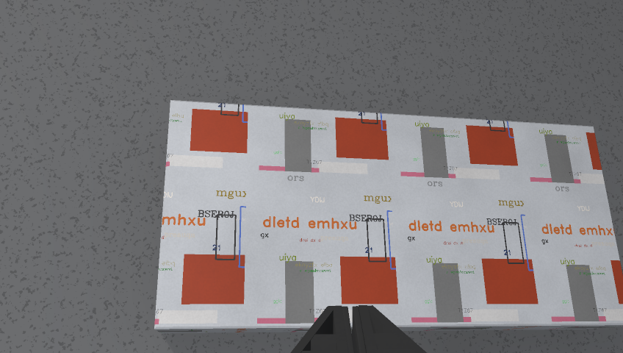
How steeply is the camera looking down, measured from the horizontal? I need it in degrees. 69
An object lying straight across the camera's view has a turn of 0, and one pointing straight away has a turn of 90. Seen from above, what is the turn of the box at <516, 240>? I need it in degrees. 1
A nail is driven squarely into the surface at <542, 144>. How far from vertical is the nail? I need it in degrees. 0
